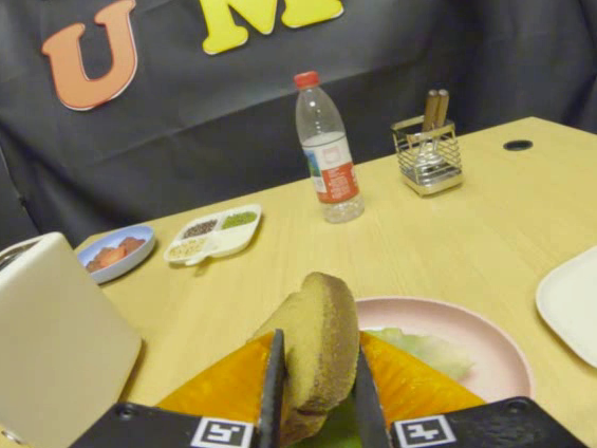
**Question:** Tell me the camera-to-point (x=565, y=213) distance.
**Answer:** About 12 in

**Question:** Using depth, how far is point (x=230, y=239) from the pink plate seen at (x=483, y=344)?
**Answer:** About 16 in

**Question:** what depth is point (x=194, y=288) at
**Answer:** About 17 in

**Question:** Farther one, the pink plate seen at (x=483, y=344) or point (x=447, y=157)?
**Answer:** Point (x=447, y=157)

